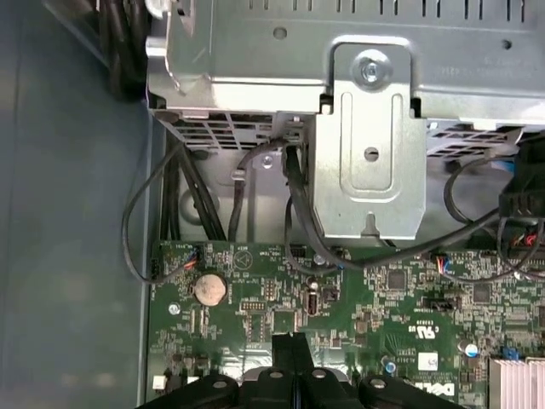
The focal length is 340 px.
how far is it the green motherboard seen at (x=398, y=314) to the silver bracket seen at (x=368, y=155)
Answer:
roughly 129 mm
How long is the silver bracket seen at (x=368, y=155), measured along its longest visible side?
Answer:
roughly 82 mm
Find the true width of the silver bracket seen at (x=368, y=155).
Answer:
roughly 49 mm
